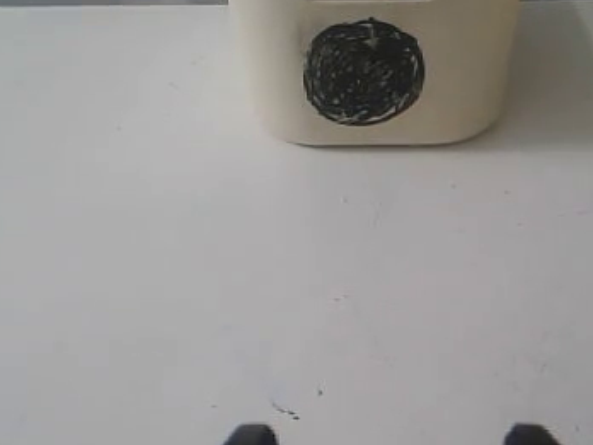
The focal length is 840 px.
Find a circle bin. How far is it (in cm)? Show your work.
Position in the image: (368, 69)
Edge pixels: (234, 17), (517, 17)
Span in pixels = 517 − 234 = 283 px
Physical span ≈ 15.5 cm
Distance = focal length × physical span / span in pixels = 840 × 15.5 / 283 = 46.0 cm
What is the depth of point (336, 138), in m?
0.491
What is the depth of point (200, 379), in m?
0.348
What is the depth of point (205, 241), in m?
0.429
